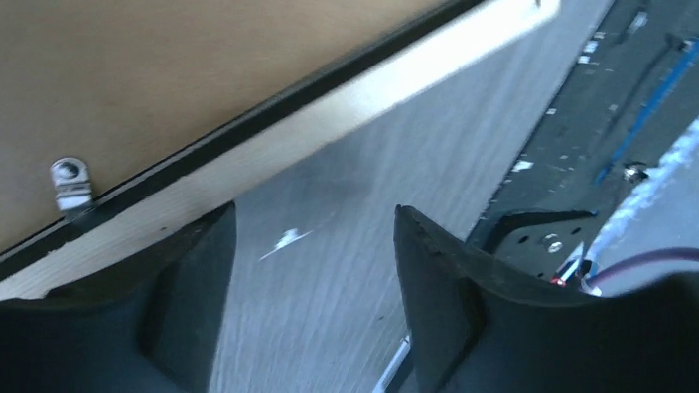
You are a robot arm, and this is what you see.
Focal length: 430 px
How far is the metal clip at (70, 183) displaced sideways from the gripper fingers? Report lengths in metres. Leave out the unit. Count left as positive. 0.064
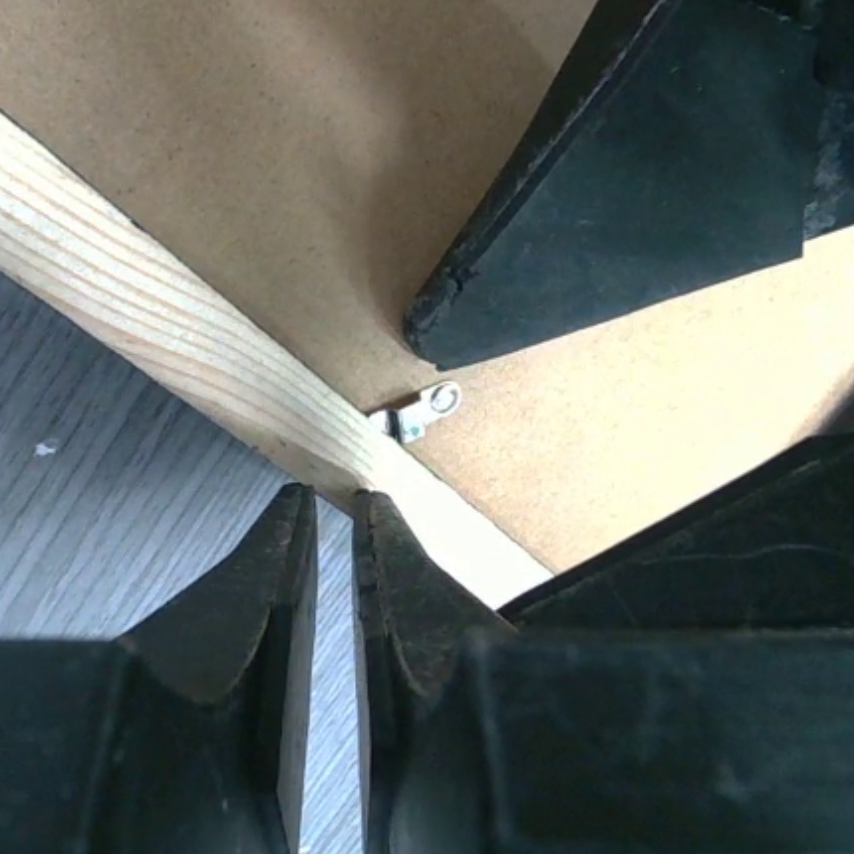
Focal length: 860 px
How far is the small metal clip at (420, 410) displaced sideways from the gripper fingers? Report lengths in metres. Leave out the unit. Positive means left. -0.017
